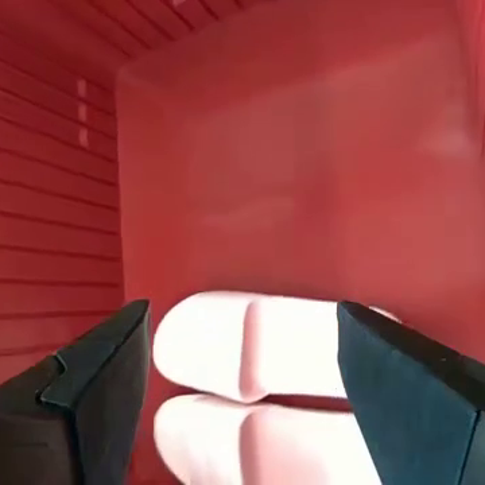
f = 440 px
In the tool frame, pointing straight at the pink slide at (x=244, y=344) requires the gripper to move down.
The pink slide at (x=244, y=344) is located 290mm from the end effector's fingertips.
